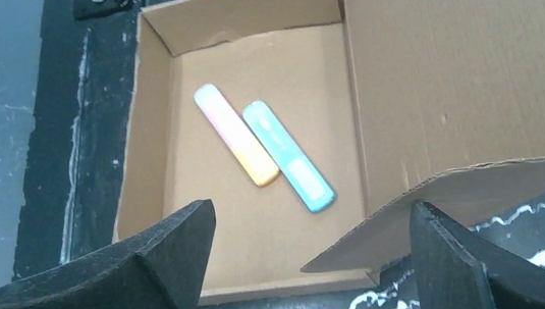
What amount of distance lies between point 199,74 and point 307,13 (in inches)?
4.83

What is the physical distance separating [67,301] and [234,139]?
1.082ft

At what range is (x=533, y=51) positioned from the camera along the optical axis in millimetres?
156

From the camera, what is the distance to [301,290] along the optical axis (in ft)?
1.051

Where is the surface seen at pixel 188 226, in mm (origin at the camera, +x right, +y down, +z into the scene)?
(-23, 20, 129)

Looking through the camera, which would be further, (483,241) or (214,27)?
(214,27)

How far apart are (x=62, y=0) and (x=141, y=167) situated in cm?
29.6

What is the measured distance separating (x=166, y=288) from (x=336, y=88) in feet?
1.036

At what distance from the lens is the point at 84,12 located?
531 mm

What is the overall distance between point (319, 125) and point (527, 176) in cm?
26.1

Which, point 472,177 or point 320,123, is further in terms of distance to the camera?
point 320,123

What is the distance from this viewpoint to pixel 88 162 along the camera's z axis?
453mm

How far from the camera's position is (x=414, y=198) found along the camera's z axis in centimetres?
14.7

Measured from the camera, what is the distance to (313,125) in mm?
391

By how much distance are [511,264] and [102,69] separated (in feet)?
1.589

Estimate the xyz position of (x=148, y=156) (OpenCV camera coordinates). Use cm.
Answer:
(-10.3, 0.2, 39.0)

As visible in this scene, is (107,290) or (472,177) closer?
(107,290)

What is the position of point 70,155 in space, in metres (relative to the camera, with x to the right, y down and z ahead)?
(-0.194, 0.001, 0.459)

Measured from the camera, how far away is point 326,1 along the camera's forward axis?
0.408 metres

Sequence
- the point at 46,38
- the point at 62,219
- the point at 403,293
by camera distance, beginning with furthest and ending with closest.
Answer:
the point at 46,38 > the point at 62,219 > the point at 403,293

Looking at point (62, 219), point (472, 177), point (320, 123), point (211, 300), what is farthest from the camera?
point (62, 219)

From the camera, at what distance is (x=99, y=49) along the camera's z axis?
0.509 meters

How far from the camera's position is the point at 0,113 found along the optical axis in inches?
20.02
